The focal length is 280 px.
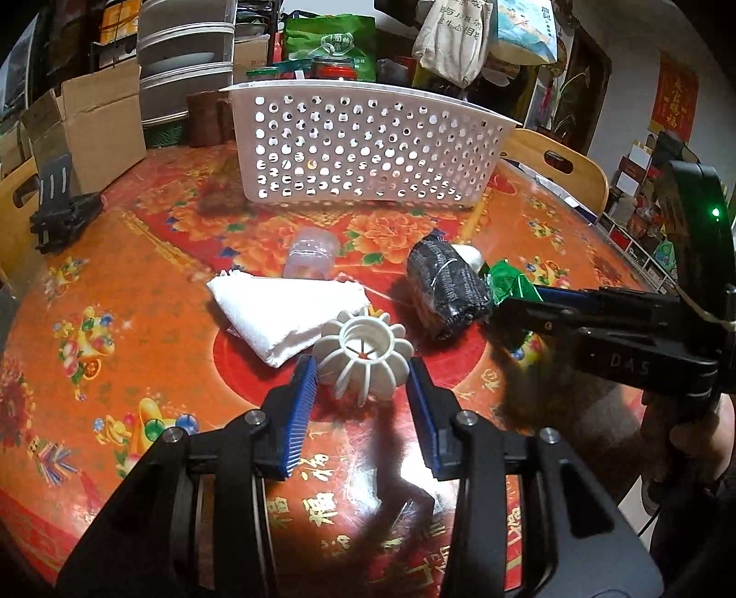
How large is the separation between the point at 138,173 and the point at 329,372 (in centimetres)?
48.9

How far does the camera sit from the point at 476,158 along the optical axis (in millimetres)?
258

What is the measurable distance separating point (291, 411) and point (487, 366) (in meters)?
0.134

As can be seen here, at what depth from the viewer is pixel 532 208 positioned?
0.380m

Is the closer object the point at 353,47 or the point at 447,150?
the point at 447,150

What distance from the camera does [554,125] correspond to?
1611 millimetres

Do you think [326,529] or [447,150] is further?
[447,150]

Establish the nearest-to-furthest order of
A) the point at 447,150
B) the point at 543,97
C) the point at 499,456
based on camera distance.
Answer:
the point at 499,456 → the point at 447,150 → the point at 543,97

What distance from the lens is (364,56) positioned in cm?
86.9

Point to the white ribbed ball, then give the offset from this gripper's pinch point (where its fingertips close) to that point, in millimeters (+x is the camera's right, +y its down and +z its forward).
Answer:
(364, 357), offset (2, -8, -19)

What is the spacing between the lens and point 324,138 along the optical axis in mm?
215

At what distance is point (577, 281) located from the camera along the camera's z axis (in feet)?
0.818

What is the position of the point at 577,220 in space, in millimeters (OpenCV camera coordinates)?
(398, -129, 397)

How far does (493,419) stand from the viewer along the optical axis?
13.6cm

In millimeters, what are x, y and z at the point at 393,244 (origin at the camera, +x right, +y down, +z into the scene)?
(29, -40, 246)

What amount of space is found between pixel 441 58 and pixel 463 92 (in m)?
0.160

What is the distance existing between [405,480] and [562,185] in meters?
0.881

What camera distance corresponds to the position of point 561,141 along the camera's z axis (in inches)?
63.17
